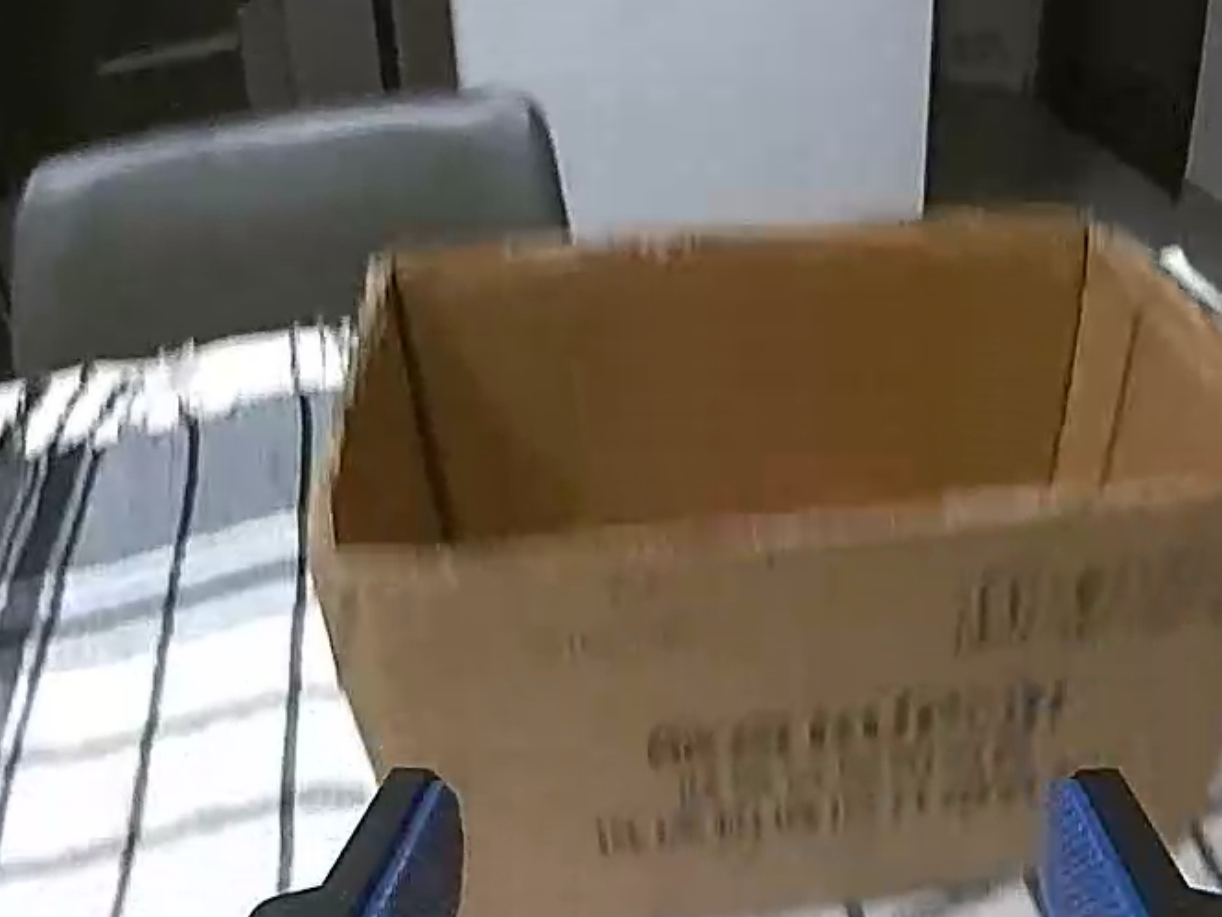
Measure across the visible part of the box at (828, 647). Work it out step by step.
True span ≈ 20.1 cm
Opposite edges: (794, 230), (849, 898)
Apparent span = √((849 - 794)² + (898 - 230)²) = 670 px
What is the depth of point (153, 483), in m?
0.503
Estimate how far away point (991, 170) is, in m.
2.856
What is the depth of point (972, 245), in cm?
35.1
